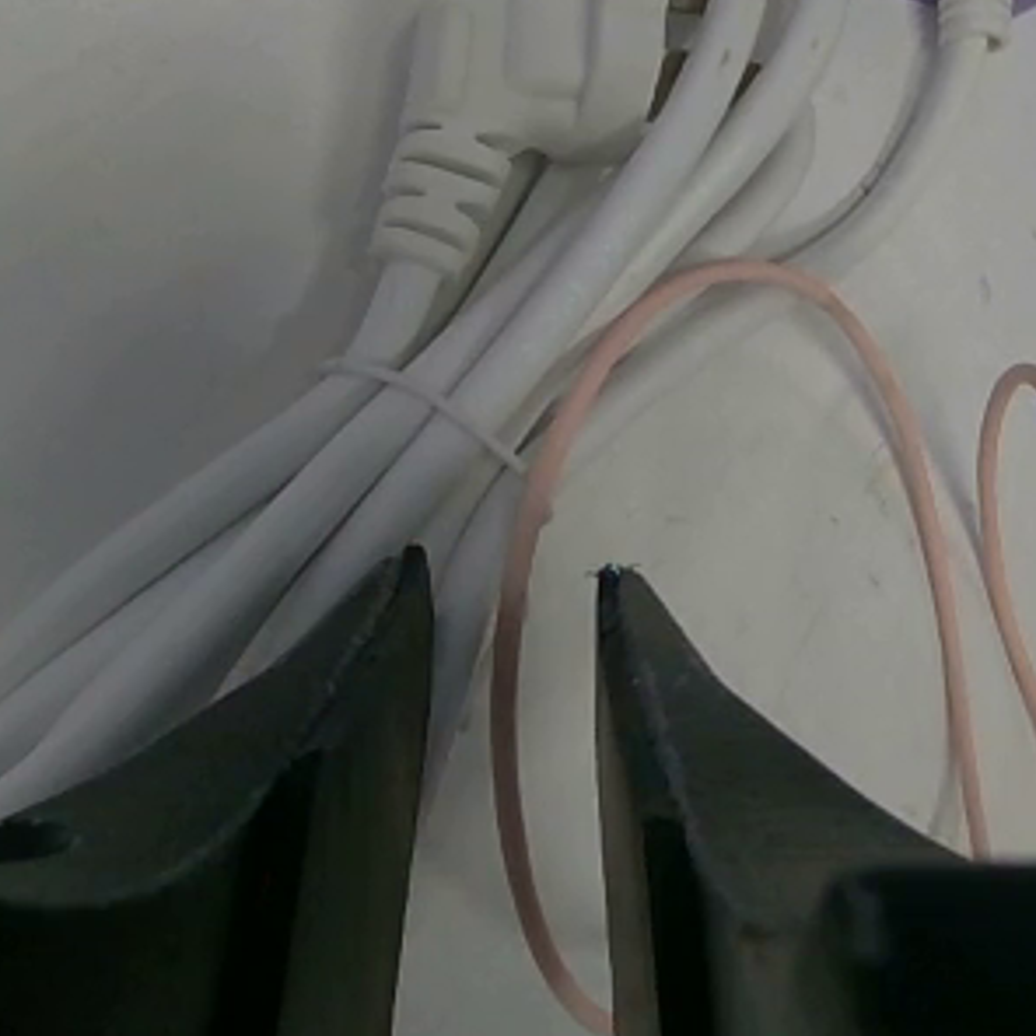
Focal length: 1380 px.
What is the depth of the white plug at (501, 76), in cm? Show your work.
Physical size ≈ 3.1 cm
Endpoints: (413, 59), (650, 107)
Size in the image = sqrt((650 - 413)^2 + (107 - 59)^2) = 242 px
Distance = focal length * physical size / size in the image = 1380 * 3.1 / 242 = 17.7 cm
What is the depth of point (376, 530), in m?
0.157
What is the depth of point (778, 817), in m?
0.082
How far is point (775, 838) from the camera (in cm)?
7.7
